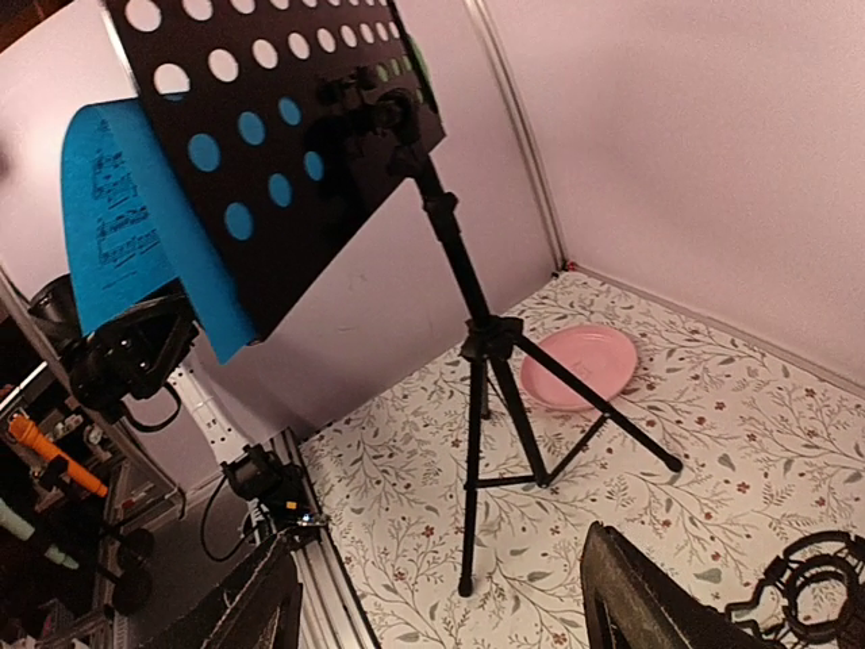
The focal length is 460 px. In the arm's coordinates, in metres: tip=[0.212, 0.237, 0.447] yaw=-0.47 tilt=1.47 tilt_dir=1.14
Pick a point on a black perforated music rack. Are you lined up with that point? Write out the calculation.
Black perforated music rack: pixel (277, 176)
Going straight down, the gripper lands: below the image
Offset right in the image ≈ -0.076 m
Offset up in the image ≈ 0.216 m
Image right, in the arm's axes = (cos(yaw), sin(yaw)) = (cos(-0.47), sin(-0.47)) = (0.892, -0.453)
Image up, in the arm's axes = (-sin(yaw), cos(yaw)) = (0.453, 0.892)
Move = offset right × image right + offset up × image up = -0.076 × (0.892, -0.453) + 0.216 × (0.453, 0.892) = (0.030, 0.227) m
Goal = tip + move = (0.212, 0.237) + (0.030, 0.227) = (0.242, 0.464) m
Distance to move = √(0.030² + 0.227²) = 0.229 m
Lined up (within 0.02 m)? 0.229 ≥ 0.02, so no
